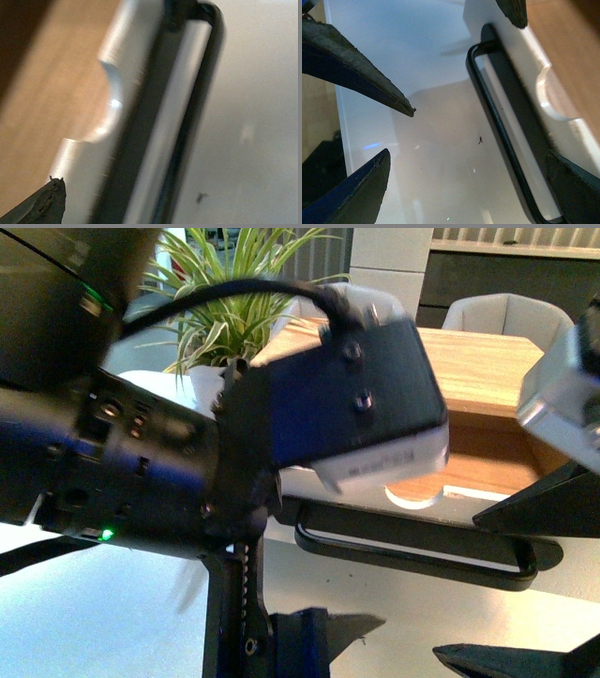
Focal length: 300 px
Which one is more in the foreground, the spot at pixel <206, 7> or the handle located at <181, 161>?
handle located at <181, 161>

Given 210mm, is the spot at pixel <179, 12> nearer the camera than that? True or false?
True.

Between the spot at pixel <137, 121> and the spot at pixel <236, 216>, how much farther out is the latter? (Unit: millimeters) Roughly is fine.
125

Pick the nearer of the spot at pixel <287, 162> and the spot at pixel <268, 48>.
spot at pixel <287, 162>

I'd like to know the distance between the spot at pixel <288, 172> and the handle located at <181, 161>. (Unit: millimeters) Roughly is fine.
189

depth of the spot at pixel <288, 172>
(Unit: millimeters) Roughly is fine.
282

